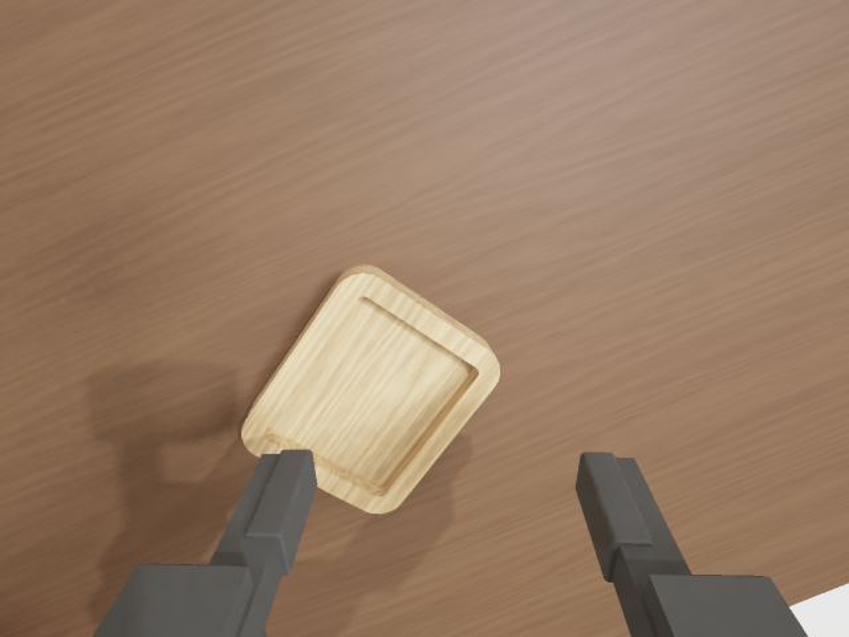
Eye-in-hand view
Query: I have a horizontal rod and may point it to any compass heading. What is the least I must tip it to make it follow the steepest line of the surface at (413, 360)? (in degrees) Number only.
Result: 0
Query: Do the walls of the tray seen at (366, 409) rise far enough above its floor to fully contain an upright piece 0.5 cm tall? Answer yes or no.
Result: Yes.
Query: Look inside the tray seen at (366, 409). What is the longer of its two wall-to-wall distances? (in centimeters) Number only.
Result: 6.8
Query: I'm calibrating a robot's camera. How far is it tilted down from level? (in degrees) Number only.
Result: 71
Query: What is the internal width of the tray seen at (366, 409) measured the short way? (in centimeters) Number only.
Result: 5.5
